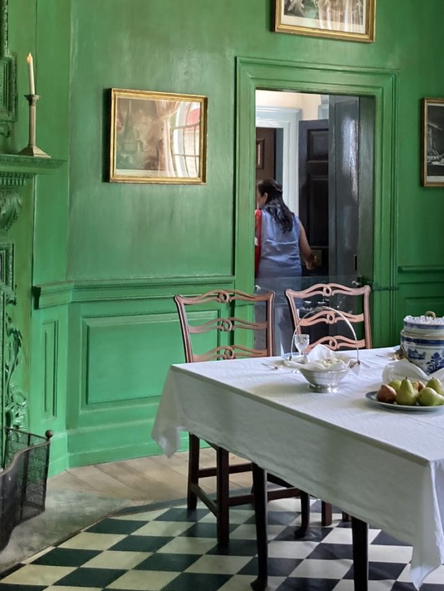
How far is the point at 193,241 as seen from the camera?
18.7ft

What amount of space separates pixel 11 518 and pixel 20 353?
872 mm

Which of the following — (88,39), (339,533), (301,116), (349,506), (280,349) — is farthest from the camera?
(301,116)

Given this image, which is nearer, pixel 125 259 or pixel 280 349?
pixel 125 259

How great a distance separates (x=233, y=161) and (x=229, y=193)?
0.19 meters

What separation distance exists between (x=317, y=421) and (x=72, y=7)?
3.05 m

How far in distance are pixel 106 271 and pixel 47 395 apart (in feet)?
2.46

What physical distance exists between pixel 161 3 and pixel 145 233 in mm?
1337

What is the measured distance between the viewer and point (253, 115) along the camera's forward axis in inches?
229

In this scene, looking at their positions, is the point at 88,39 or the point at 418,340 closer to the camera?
the point at 418,340

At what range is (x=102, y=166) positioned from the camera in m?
5.34

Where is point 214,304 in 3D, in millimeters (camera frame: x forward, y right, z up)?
(5759, -46, -52)

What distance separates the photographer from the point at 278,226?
680 cm

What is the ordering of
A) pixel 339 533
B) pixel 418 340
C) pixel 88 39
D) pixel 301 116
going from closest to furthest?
pixel 418 340
pixel 339 533
pixel 88 39
pixel 301 116

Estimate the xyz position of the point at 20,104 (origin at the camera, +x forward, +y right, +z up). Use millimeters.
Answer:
(4748, -1010, 955)

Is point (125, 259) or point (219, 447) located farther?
point (125, 259)

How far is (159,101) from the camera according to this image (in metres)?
5.45

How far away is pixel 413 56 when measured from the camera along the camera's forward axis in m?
6.38

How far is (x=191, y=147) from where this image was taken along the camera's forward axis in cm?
562

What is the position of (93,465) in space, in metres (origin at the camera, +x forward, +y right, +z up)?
(5.43, -0.71, -0.92)

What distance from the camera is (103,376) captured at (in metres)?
5.48

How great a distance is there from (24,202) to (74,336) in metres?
0.90

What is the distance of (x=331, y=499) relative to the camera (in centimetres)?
305
